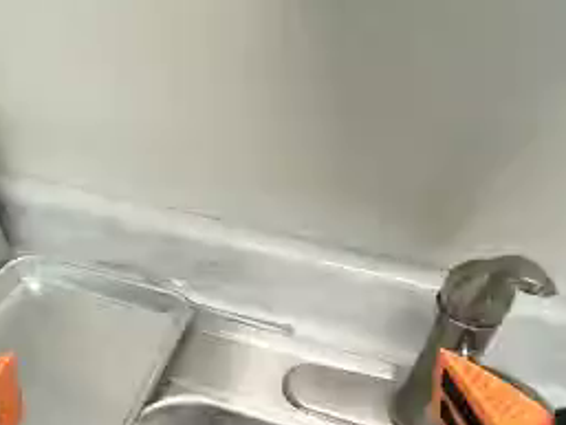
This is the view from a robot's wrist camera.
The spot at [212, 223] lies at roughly 55.5 cm from the camera.
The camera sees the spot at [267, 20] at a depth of 42.2 cm.
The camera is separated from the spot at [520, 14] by 38.1 cm.
